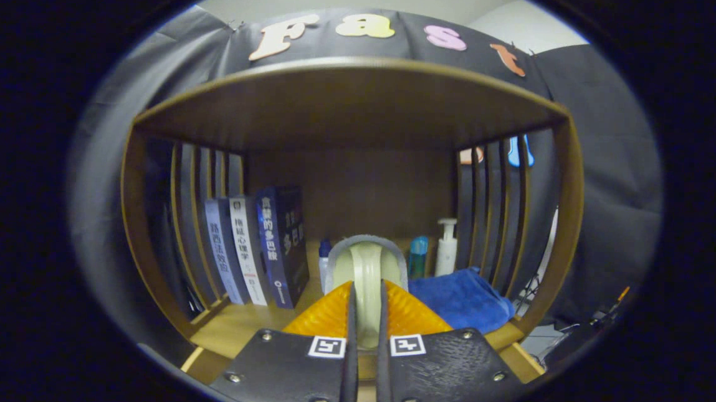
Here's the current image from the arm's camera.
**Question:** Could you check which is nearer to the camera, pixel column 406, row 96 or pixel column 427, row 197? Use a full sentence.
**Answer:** The nearer to the camera, of pixel column 406, row 96 and pixel column 427, row 197, is pixel column 406, row 96.

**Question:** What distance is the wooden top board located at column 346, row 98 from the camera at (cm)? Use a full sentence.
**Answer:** Along the camera's viewing axis, the wooden top board located at column 346, row 98 is 19.9 cm out.

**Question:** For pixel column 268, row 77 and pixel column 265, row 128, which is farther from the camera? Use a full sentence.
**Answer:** As for pixel column 268, row 77 and pixel column 265, row 128, the farther away is pixel column 265, row 128.

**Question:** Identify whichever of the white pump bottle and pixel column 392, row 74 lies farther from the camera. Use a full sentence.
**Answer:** Checking the white pump bottle against pixel column 392, row 74, the farther from the camera turns out to be the white pump bottle.

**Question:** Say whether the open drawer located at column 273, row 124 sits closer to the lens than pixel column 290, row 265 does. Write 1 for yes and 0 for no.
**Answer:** I can't spot any open drawer.

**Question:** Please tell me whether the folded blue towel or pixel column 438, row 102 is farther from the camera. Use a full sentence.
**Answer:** Between the folded blue towel and pixel column 438, row 102, the one lying at greater depth is the folded blue towel.

